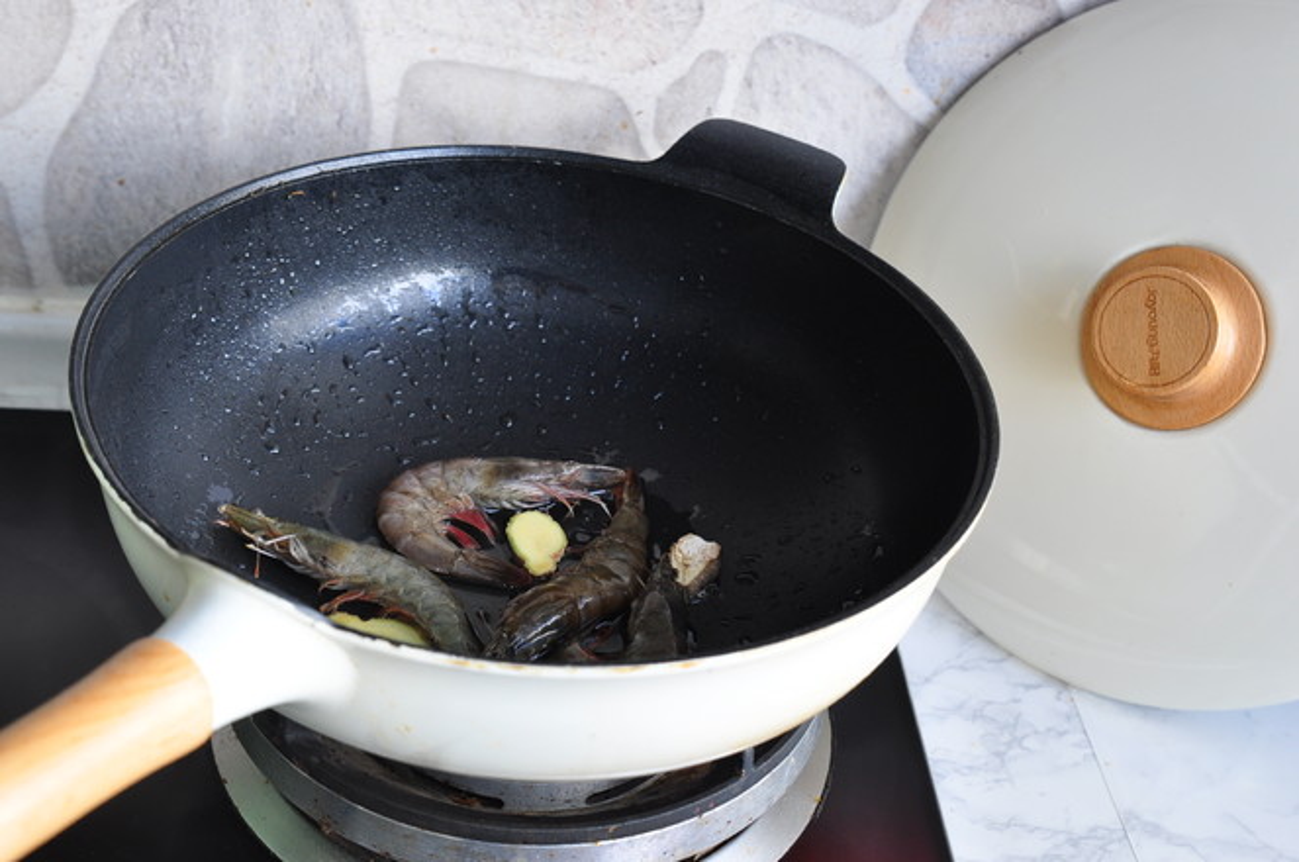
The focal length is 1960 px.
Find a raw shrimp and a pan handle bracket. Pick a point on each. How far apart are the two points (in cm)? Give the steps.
Raw shrimp: pixel (359, 574), depth ≈ 62.3 cm
Pan handle bracket: pixel (759, 167), depth ≈ 68.2 cm
Gap across the image ≈ 18.9 cm
Depth gap = 68.2 − 62.3 = 5.9 cm
Total distance = √(gap across the image² + depth gap²) = √(18.9² + 5.9²) = 19.8 cm
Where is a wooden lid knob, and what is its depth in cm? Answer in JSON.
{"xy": [1172, 337], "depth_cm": 62.1}
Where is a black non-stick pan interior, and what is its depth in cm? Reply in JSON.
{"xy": [543, 371], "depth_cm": 71.0}
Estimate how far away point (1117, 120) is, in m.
0.660
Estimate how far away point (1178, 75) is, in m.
0.649
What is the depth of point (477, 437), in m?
0.688
